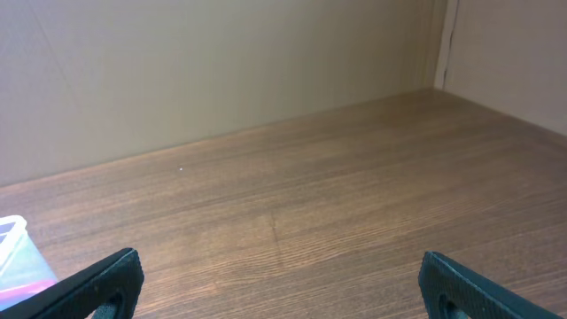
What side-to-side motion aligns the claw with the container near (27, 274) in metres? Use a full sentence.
The lateral move that lines the hand up with the container is 0.25 metres to the left.
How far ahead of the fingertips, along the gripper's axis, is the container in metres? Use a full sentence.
To be level with the container, the gripper must still advance 0.13 metres.
